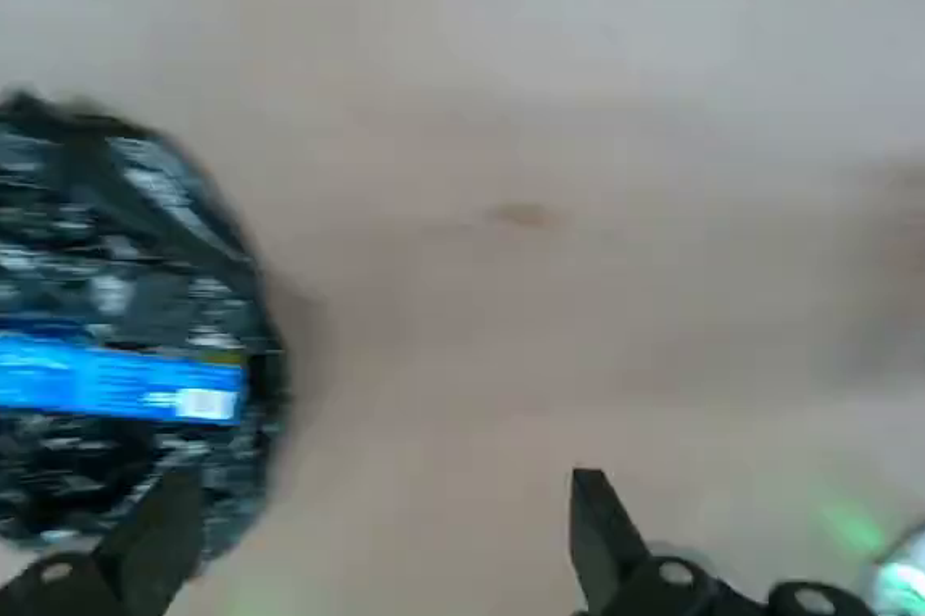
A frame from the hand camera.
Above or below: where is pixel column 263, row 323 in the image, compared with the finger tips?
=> above
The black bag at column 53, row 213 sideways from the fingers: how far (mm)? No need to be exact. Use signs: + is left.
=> 233
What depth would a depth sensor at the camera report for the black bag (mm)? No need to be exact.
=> 398
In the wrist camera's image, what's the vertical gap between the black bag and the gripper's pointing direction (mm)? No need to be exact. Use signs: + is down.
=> -59
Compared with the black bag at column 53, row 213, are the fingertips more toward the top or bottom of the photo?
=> bottom
